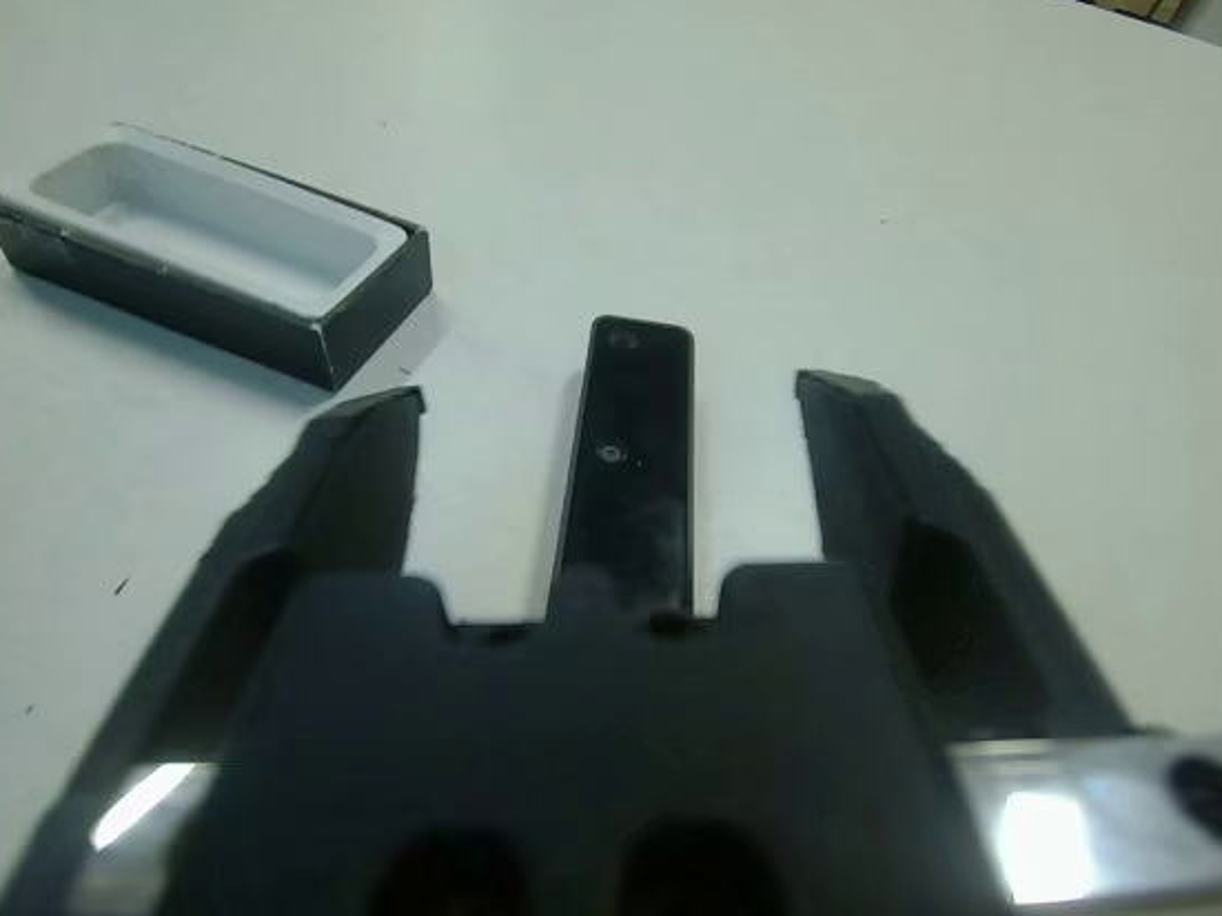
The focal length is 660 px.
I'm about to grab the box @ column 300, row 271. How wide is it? about 5.1 centimetres
